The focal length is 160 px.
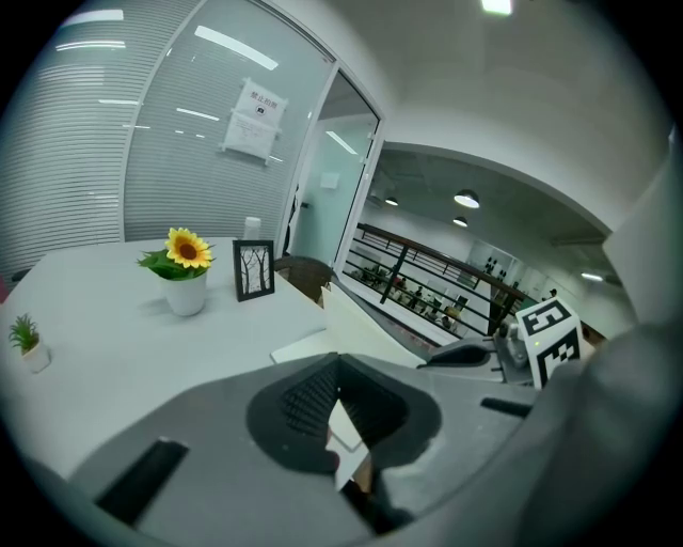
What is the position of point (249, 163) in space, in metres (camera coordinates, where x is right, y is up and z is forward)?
(-0.581, 0.701, 0.837)

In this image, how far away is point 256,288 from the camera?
409 millimetres

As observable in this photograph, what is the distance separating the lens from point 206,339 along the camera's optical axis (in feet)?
0.796

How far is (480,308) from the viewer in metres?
3.053

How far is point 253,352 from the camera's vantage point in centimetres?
26.3

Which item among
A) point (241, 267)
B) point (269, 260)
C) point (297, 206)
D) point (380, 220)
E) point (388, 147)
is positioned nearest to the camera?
point (241, 267)

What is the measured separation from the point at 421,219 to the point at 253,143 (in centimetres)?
581.5

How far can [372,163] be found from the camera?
5.670 feet

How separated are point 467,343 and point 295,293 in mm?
450

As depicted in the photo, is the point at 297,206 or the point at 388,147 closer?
the point at 388,147

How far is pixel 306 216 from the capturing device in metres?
2.311

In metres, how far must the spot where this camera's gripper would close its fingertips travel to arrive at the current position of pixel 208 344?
0.292

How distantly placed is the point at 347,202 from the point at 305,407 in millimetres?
2087

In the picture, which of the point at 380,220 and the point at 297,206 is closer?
the point at 297,206

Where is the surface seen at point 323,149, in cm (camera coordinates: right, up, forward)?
(-23.0, 179.7, 198.6)

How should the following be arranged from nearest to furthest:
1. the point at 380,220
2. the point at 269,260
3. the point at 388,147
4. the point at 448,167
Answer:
1. the point at 269,260
2. the point at 388,147
3. the point at 448,167
4. the point at 380,220

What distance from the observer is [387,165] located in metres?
4.233

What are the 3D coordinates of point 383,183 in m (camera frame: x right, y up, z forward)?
(1.502, 3.079, 4.993)

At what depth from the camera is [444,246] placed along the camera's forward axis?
16.536ft

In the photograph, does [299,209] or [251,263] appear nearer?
[251,263]

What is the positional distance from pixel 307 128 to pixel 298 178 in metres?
0.410

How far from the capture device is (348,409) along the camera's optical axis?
87mm

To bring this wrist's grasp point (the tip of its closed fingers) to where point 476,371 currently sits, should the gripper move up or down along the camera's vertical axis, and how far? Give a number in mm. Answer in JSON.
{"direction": "down", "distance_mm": 54}

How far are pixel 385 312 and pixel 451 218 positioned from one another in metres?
4.576

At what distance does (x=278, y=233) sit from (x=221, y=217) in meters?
0.477

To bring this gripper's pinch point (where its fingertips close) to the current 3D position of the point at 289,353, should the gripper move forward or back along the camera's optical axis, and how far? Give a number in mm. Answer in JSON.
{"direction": "forward", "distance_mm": 171}

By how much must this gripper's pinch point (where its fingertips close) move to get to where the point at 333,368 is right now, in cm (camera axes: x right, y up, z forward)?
(-1.2, -0.7, -1.6)
